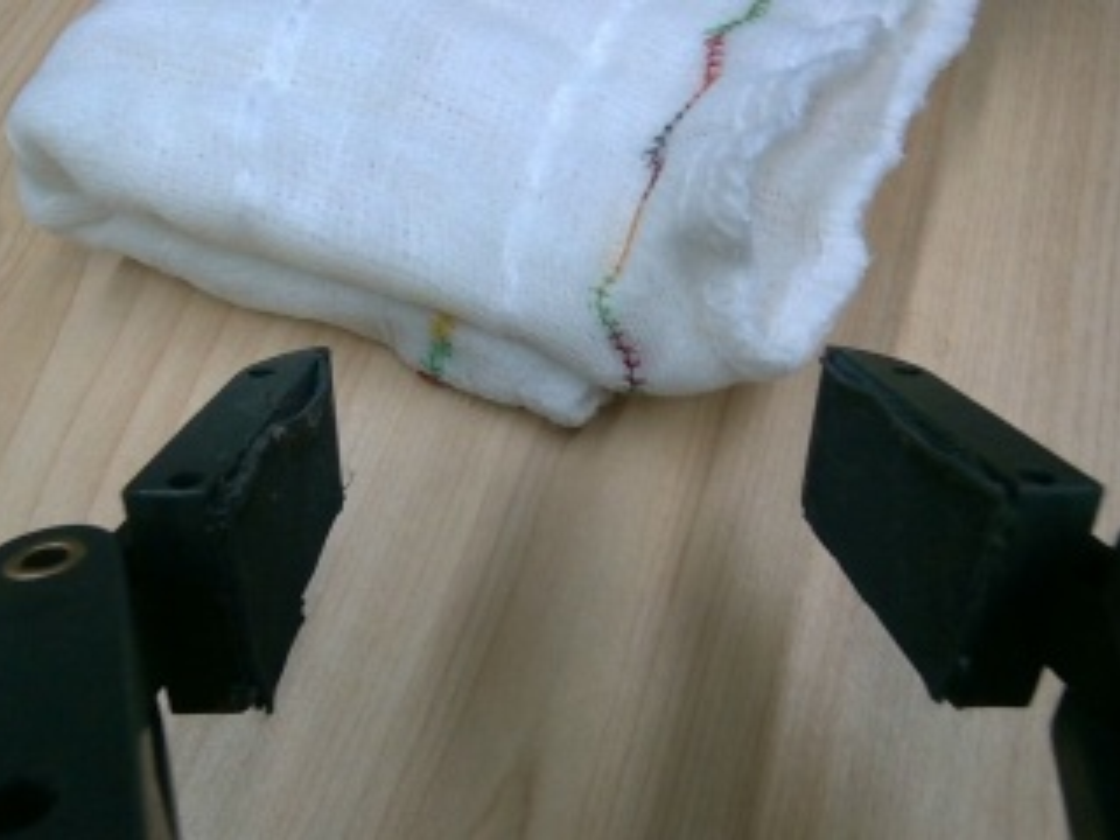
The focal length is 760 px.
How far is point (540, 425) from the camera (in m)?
0.137
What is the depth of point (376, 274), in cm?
12.9
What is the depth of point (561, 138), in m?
0.132
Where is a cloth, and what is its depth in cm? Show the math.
Location: (544, 187)
Endpoints: (29, 211), (862, 211)
Size in pixels = 862 − 29 = 833 px
Physical size ≈ 14.7 cm
Depth = focal length × physical size ÷ size in pixels = 760 × 14.7 ÷ 833 = 13.4 cm
